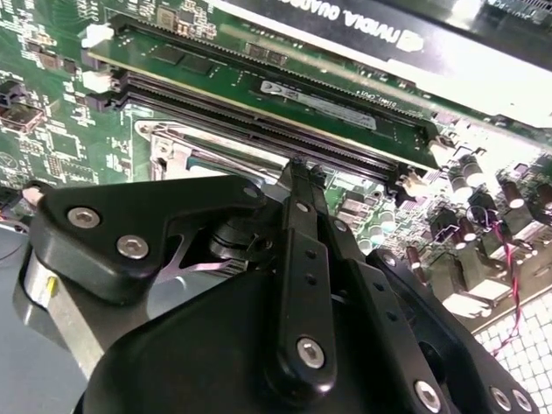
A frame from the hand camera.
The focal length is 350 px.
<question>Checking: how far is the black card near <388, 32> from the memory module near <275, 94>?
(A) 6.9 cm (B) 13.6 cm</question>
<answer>A</answer>
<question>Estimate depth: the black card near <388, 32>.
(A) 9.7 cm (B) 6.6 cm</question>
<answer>B</answer>
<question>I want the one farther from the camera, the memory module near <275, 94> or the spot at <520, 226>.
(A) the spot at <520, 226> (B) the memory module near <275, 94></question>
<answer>A</answer>
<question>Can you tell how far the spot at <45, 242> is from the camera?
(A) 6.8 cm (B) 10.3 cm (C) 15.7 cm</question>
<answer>A</answer>
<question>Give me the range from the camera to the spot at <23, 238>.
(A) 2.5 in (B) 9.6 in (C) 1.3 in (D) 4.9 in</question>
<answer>B</answer>
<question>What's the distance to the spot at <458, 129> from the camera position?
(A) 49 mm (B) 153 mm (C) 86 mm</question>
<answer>B</answer>
